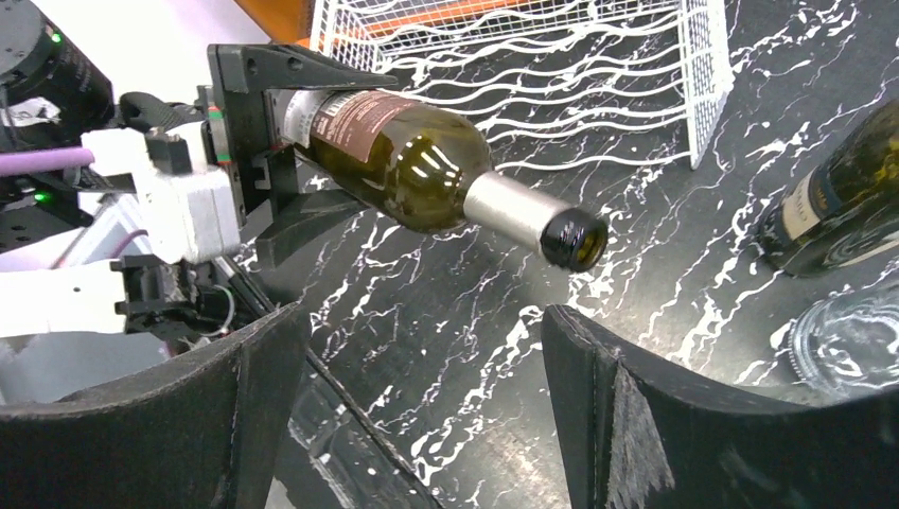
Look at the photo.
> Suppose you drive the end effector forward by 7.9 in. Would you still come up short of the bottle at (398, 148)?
No
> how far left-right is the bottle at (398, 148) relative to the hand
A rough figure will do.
Looks like 2 cm left.
